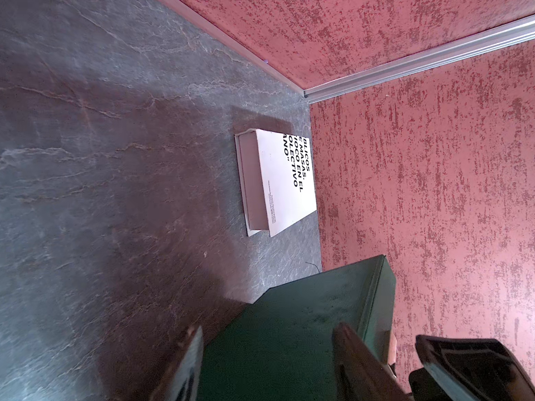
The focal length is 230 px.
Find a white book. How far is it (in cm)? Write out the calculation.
Position in the image: (274, 160)
Endpoints: (271, 132), (281, 230)
Size in pixels = sqrt((281 - 271)^2 + (230 - 132)^2) = 99 px
Real size: about 15.4 cm
Depth = focal length * real size / size in pixels = 230 * 15.4 / 99 = 35.8 cm
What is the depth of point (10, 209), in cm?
15.4
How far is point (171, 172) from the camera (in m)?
0.262
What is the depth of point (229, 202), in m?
0.346
